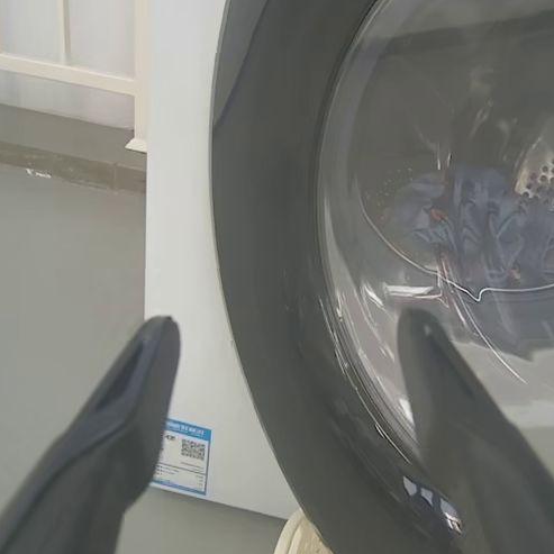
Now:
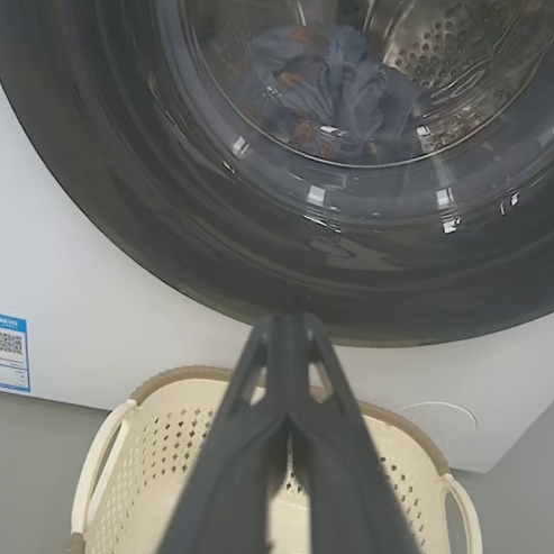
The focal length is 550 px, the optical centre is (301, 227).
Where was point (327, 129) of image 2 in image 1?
[474, 258]
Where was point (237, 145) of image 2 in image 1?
[399, 278]
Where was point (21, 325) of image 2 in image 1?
[207, 434]
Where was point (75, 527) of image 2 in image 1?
out of view
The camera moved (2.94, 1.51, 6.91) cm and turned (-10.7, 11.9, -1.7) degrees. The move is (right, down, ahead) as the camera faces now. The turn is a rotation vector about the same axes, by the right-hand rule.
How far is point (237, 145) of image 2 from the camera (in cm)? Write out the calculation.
In image 1: (399, 278)
Lens distortion: small
Without the rotation = (399, 278) rotated by (10.7, -11.9, 1.7) degrees = (283, 176)
Shift in x = 283 - 237 = 46 px
Pixels from centre = 283 - 301 = -18 px
Depth = (focal length * move right - pixels from centre * move ahead) / shift = (550 * 2.94 - (-18) * 6.91) / 46 = (1617 - (-124.38)) / 46 = 1741.38 / 46 = 37.9 cm
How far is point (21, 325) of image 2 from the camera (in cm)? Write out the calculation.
In image 1: (207, 434)
Lens distortion: small
Without the rotation = (207, 434) rotated by (10.7, -11.9, 1.7) degrees = (86, 327)
Shift in x = 86 - 21 = 65 px
Pixels from centre = 86 - 301 = -215 px
Depth = (focal length * move right - pixels from centre * move ahead) / shift = (550 * 2.94 - (-215) * 6.91) / 65 = (1617 - (-1485.65)) / 65 = 3102.65 / 65 = 47.7 cm
